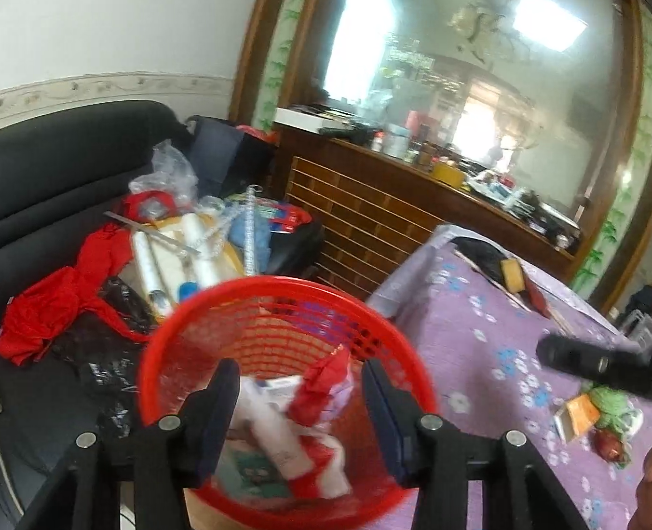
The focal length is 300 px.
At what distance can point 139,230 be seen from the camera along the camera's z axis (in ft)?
2.197

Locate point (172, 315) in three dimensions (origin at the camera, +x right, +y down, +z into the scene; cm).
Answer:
(-10.5, 3.4, 18.3)

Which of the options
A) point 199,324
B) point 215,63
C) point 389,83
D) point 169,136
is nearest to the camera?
point 199,324

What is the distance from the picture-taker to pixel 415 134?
964 mm

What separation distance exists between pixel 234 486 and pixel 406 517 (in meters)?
0.127

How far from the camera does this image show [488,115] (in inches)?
33.80

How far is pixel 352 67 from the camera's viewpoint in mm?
1045

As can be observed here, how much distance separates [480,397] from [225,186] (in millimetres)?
954

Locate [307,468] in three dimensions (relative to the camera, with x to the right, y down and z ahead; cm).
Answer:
(-1.2, 15.7, 19.2)

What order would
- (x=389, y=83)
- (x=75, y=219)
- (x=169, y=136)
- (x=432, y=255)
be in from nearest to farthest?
(x=432, y=255)
(x=75, y=219)
(x=169, y=136)
(x=389, y=83)

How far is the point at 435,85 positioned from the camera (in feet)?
2.985

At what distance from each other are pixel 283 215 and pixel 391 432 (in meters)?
0.942

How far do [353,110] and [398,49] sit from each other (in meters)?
0.332

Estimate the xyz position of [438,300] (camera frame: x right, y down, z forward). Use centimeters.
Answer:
(15.5, 4.6, 38.7)

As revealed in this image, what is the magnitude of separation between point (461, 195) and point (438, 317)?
621 mm

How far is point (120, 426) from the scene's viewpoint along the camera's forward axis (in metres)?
0.367

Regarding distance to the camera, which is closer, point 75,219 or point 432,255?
point 432,255

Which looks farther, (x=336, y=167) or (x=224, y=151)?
(x=336, y=167)

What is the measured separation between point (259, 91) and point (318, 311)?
1.265 meters

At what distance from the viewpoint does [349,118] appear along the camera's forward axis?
103.0 cm

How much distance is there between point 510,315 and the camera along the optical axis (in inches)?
16.94

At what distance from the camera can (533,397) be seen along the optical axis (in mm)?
274
